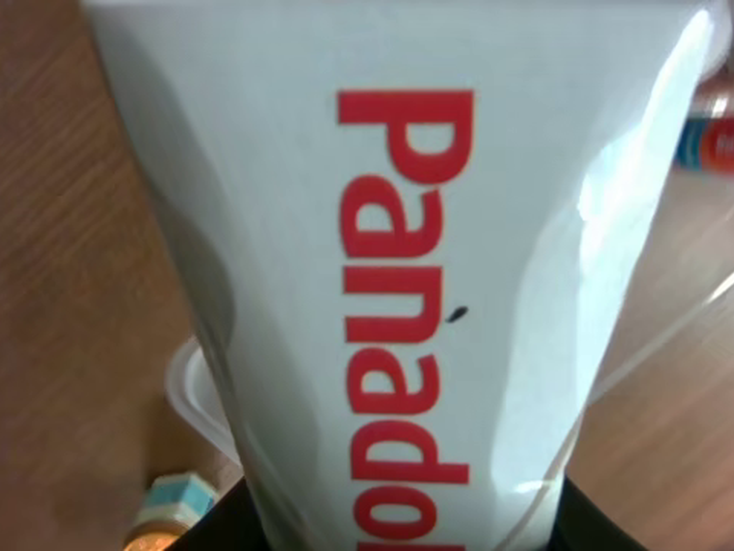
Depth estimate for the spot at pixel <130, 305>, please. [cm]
28.7 centimetres.
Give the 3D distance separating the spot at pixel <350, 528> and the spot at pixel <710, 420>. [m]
0.372 metres.
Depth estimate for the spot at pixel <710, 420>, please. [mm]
330 millimetres.
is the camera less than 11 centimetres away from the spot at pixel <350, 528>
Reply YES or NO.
YES.
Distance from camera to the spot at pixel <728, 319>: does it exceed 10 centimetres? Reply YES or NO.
YES.
